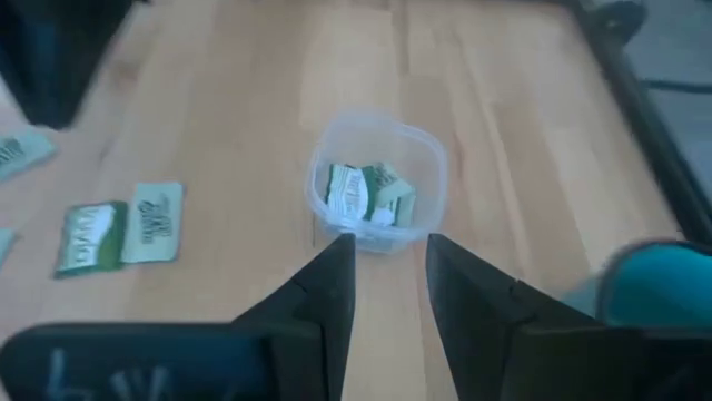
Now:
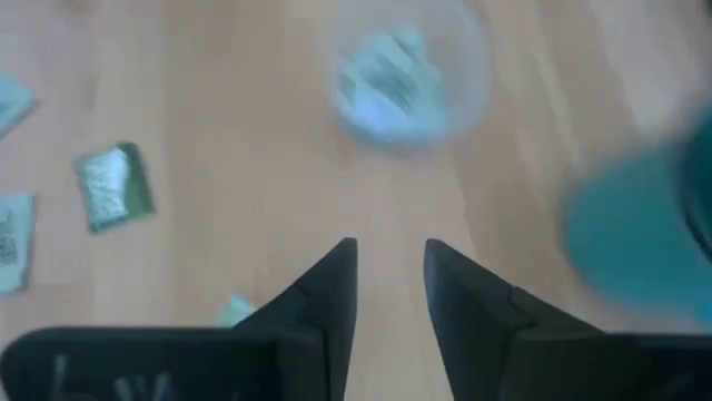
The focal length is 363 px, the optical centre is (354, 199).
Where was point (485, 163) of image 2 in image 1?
hidden
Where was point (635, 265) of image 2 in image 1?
hidden
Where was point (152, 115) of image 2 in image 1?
[151, 182]
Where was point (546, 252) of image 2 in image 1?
hidden
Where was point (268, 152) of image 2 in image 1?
[244, 232]
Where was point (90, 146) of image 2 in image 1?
[86, 199]
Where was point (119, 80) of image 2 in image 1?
[133, 150]
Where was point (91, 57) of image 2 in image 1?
[116, 128]
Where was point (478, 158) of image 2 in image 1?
hidden
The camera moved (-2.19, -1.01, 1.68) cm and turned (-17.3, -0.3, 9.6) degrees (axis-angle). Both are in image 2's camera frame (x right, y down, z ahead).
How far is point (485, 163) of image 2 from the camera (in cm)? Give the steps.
In image 1: hidden, so can't triangulate
Depth by eye ≈ 24.4 cm
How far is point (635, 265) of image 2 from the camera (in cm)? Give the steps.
In image 1: hidden, so can't triangulate
Depth by eye ≈ 18.1 cm
